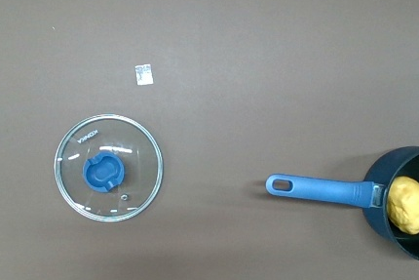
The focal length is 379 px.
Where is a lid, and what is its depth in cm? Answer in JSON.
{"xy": [108, 168], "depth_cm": 56.0}
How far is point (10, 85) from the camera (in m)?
0.59
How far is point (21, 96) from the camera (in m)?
0.59
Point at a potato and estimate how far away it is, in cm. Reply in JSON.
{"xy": [410, 204], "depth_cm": 54.9}
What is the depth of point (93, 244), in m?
0.62
